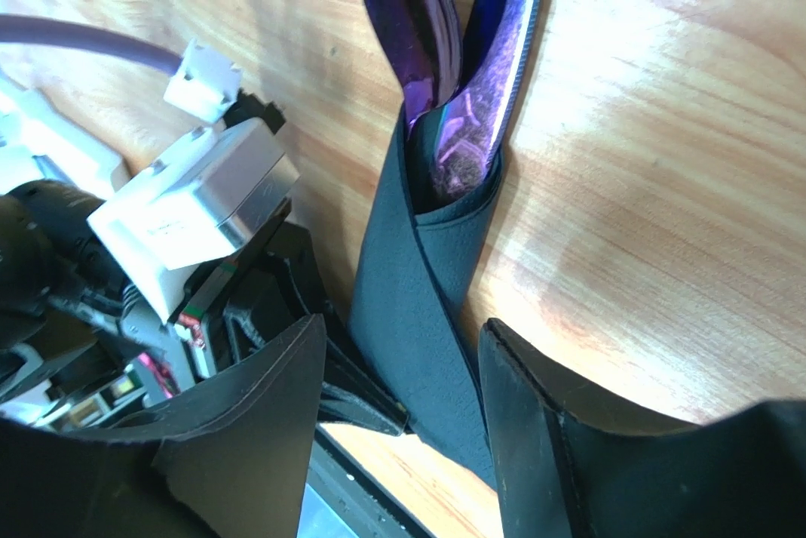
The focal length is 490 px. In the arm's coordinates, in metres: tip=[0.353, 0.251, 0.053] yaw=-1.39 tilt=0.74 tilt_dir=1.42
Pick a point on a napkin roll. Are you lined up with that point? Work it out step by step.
Napkin roll: pixel (414, 294)
Spot straight below the gripper: (463, 273)
Error right in the image ≈ -0.019 m
Error up in the image ≈ -0.018 m
Image right, in the arm's axes = (cos(yaw), sin(yaw)) = (cos(-1.39), sin(-1.39)) = (0.180, -0.984)
Image up, in the arm's axes = (-sin(yaw), cos(yaw)) = (0.984, 0.180)
Move = error right × image right + error up × image up = -0.019 × (0.180, -0.984) + (-0.018) × (0.984, 0.180) = (-0.021, 0.015) m
New position = tip + move = (0.353, 0.251) + (-0.021, 0.015) = (0.332, 0.266) m
Distance to move = √((-0.021)² + 0.015²) = 0.026 m
Lined up (within 0.02 m)? 0.026 ≥ 0.02, so no
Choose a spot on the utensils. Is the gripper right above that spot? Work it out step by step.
Utensils: pixel (458, 102)
Spot straight below the gripper: (463, 273)
Error right in the image ≈ -0.007 m
Error up in the image ≈ 0.058 m
Image right, in the arm's axes = (cos(yaw), sin(yaw)) = (cos(-1.39), sin(-1.39)) = (0.180, -0.984)
Image up, in the arm's axes = (-sin(yaw), cos(yaw)) = (0.984, 0.180)
Move = error right × image right + error up × image up = -0.007 × (0.180, -0.984) + 0.058 × (0.984, 0.180) = (0.056, 0.017) m
New position = tip + move = (0.353, 0.251) + (0.056, 0.017) = (0.409, 0.268) m
Distance to move = √(0.056² + 0.017²) = 0.059 m
Lined up (within 0.02 m)? 0.059 ≥ 0.02, so no
